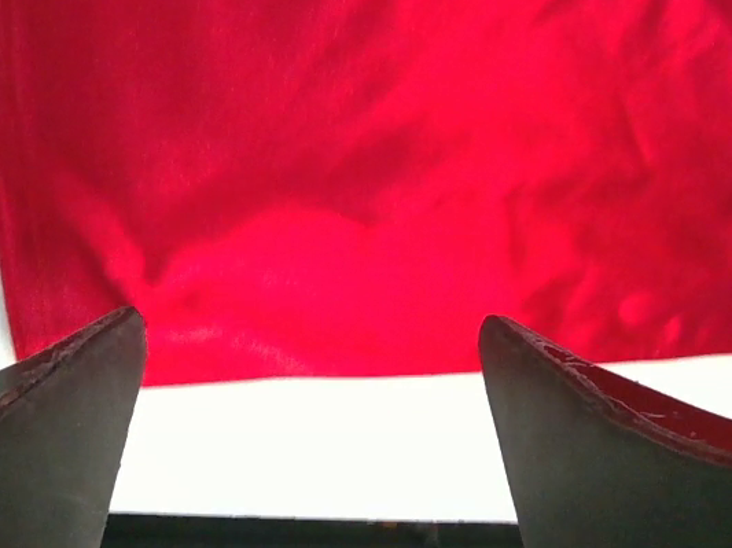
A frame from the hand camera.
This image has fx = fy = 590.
I need to move sideways to line up with the red cloth seen at <356, 136>, and the move is 0.012 m to the right.
The forward distance from the fingertips along the tool axis to the red cloth seen at <356, 136> is 0.037 m.
